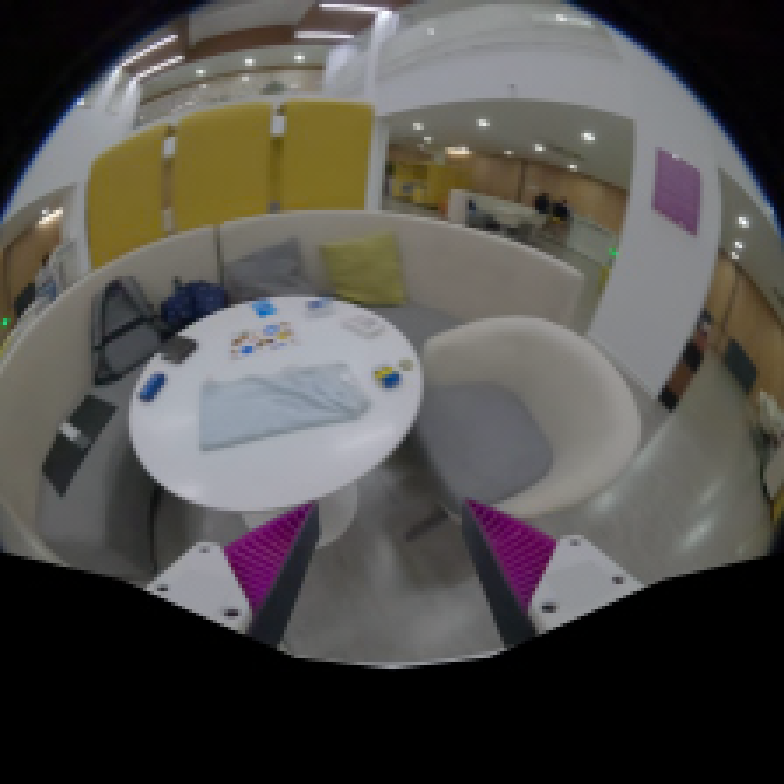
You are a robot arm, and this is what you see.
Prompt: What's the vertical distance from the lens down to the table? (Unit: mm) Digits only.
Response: 495

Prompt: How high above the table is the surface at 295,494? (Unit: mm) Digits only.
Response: 0

